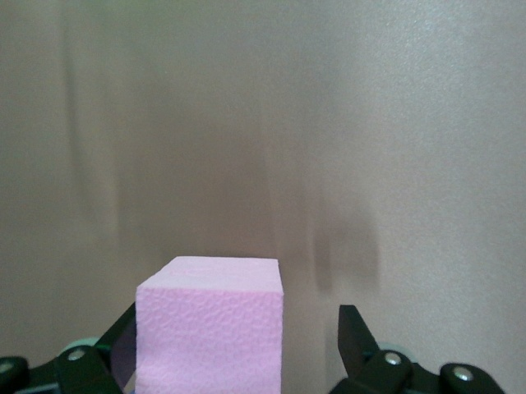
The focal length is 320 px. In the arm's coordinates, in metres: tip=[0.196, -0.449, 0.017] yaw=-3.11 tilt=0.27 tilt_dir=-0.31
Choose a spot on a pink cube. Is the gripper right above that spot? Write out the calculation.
Pink cube: at (209, 329)
Where the gripper would land: (245, 320)
Error right in the picture ≈ -0.001 m
Error up in the picture ≈ 0.012 m, after correcting for the viewing angle (in raw pixels, the point is below the landing spot)
Picture right, in the arm's axes = (cos(yaw), sin(yaw)) = (cos(-3.11), sin(-3.11)) = (-1.000, -0.032)
Picture up, in the arm's axes = (-sin(yaw), cos(yaw)) = (0.032, -1.000)
Move = error right · picture right + error up · picture up = -0.001 · (-1.000, -0.032) + 0.012 · (0.032, -1.000) = (0.001, -0.012) m
Goal = tip + move = (0.196, -0.449) + (0.001, -0.012) = (0.197, -0.461) m
Distance to move = √(0.001² + (-0.012)²) = 0.012 m
Lined up (within 0.02 m)? 0.012 < 0.02, so yes
